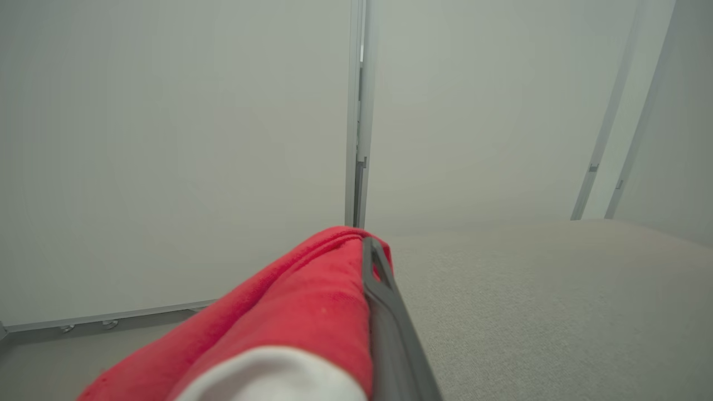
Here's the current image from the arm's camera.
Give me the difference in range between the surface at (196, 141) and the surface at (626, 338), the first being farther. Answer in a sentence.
I'd say 373 millimetres.

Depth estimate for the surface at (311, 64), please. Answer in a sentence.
The camera is 712 millimetres from the surface at (311, 64).

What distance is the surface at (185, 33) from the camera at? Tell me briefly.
Roughly 595 millimetres from the viewpoint.

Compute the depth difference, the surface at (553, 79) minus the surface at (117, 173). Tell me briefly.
About 335 millimetres.

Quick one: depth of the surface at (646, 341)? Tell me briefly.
Approximately 300 millimetres.

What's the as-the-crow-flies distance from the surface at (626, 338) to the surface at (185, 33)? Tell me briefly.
~918 millimetres

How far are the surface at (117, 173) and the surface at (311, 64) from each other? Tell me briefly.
Somewhere around 539 millimetres.

